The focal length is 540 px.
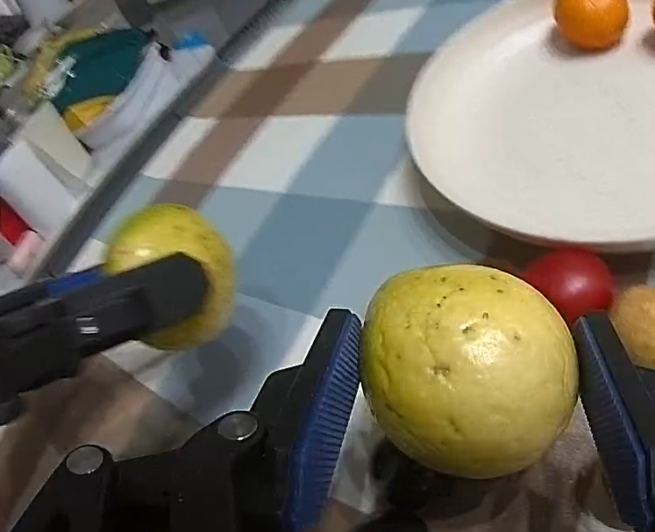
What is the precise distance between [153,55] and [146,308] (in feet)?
2.369

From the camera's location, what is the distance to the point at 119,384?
254 millimetres

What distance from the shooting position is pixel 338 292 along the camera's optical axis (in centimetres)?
21.9

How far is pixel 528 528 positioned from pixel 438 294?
2.90 inches

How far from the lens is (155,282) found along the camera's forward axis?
0.141 metres

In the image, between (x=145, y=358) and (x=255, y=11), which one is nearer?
(x=145, y=358)

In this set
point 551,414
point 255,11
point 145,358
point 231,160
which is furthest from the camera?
point 255,11

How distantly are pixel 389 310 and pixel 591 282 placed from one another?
6.4cm

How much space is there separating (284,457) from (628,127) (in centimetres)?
18.9

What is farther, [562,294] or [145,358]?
[145,358]

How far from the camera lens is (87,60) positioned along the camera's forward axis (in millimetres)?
713

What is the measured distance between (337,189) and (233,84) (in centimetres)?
20.3

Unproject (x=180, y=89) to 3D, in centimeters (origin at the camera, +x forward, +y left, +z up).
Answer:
(74.6, 22.7, 24.7)

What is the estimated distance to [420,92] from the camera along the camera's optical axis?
0.763 feet

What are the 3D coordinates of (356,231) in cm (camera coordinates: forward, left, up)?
(23.5, -1.3, 1.5)

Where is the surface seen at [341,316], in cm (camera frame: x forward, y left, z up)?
(11.5, -0.3, -1.1)

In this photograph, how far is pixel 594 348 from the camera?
0.306 ft

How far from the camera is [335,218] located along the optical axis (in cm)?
24.8

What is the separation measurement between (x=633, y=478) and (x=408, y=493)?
0.235 feet

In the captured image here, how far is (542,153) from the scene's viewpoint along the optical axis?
0.672 feet

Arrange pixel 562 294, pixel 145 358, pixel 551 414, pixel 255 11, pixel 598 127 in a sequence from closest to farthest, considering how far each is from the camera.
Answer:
1. pixel 551 414
2. pixel 562 294
3. pixel 598 127
4. pixel 145 358
5. pixel 255 11

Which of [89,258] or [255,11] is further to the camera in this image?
[255,11]

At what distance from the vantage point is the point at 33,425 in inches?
10.76
